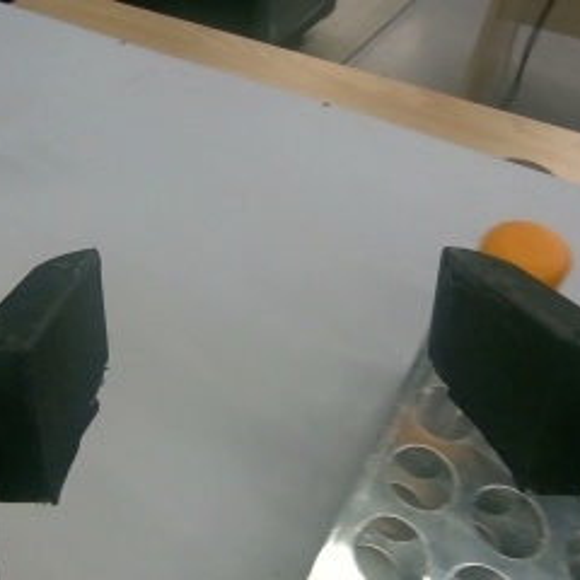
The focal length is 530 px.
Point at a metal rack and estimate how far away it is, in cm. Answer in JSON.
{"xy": [457, 508], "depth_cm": 13.9}
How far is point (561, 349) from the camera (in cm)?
7.2
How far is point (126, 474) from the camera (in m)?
0.22
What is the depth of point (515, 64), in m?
1.37
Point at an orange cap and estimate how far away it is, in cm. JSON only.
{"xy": [528, 250], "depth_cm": 11.2}
